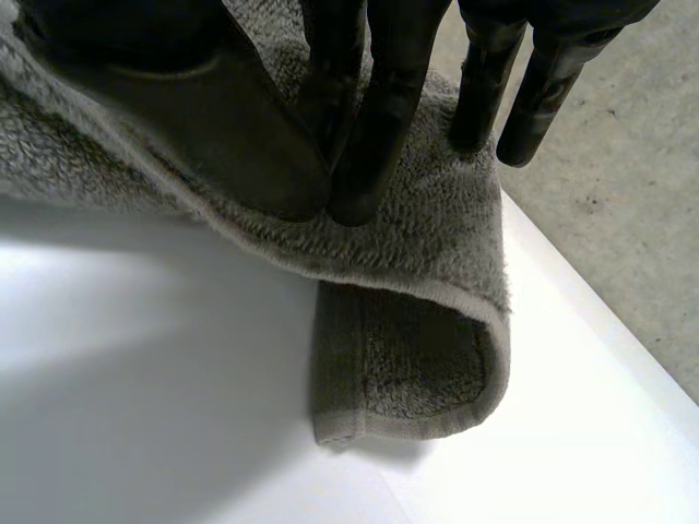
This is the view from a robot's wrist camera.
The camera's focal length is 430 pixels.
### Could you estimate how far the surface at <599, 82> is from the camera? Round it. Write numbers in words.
twenty-two inches

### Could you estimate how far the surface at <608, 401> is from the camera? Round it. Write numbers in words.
fourteen inches

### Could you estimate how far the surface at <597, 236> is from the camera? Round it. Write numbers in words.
twenty-three inches

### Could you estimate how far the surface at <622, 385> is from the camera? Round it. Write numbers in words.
sixteen inches

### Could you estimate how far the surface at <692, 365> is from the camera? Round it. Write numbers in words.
twenty-one inches

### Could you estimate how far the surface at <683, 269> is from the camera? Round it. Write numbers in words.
twenty-one inches

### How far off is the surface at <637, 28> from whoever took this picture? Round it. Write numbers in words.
twenty-one inches

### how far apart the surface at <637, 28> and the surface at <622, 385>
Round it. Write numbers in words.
seventeen inches

